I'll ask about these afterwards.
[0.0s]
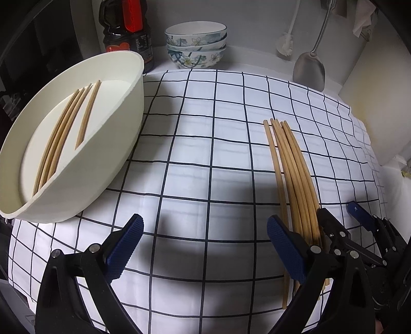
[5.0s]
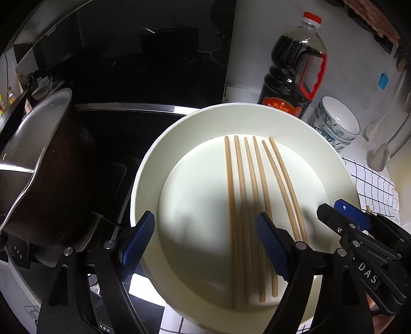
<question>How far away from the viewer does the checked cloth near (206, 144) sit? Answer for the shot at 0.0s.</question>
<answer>It's roughly 0.186 metres from the lens.</answer>
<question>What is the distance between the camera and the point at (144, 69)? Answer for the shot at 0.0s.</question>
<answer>Depth: 0.262 metres.</answer>
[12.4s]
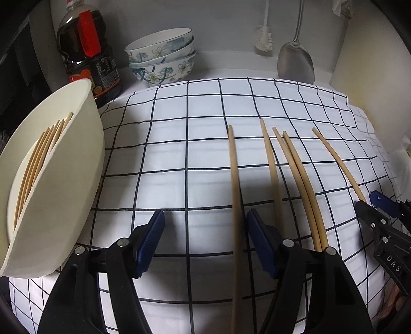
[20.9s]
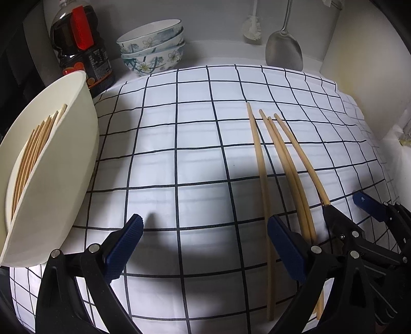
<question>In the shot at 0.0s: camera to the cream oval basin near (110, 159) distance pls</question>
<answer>Depth: 0.122 metres.</answer>
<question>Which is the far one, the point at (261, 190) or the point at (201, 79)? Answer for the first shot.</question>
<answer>The point at (201, 79) is deeper.</answer>
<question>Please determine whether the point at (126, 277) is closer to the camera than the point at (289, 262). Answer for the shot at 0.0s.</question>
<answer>no</answer>
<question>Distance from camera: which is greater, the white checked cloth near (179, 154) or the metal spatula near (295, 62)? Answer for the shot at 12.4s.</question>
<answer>the metal spatula</answer>
